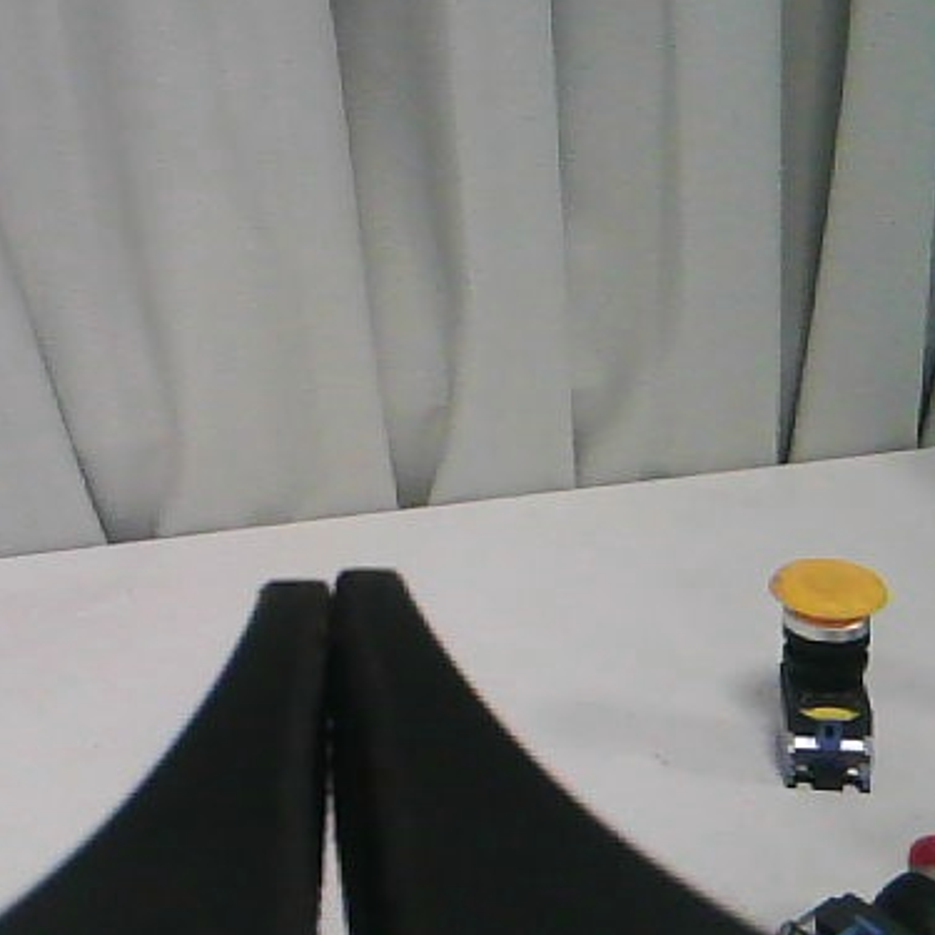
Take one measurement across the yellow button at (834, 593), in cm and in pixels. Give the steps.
Physical size ~ 3.9 cm
Endpoints: (774, 593), (891, 593)
Size in the image = 891 - 774 = 117 px
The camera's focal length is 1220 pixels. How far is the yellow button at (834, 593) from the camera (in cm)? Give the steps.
Depth = focal length * physical size / size in the image = 1220 * 3.9 / 117 = 40.7 cm
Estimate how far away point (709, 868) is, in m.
0.420
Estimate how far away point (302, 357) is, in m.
0.641
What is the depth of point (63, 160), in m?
0.593
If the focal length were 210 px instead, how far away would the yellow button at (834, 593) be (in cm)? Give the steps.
Depth = focal length * physical size / size in the image = 210 * 3.9 / 117 = 7.0 cm
